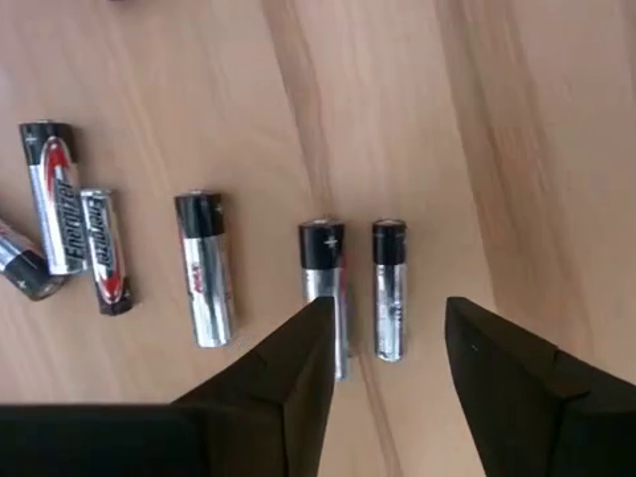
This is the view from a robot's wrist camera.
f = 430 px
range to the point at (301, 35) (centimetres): 12.6
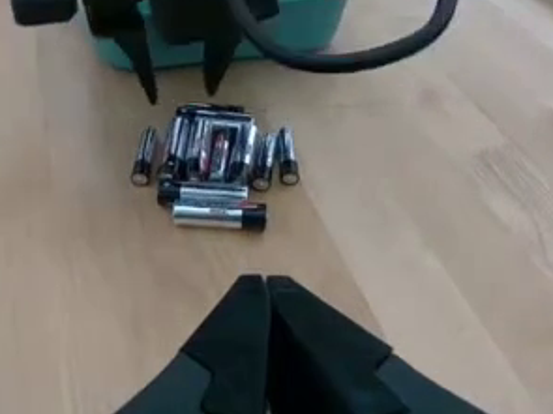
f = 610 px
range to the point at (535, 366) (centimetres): 28.0
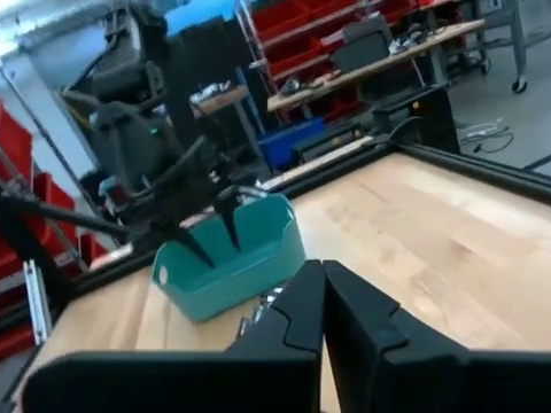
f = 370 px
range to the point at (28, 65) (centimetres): 428.0
